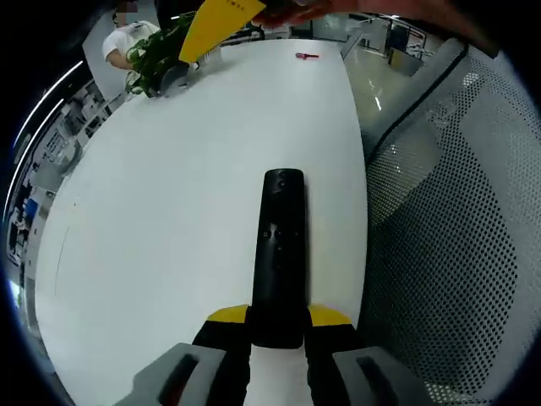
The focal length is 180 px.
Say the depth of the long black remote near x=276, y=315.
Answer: 10.7 cm or so.
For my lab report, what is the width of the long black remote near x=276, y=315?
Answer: Somewhere near 3.6 cm.
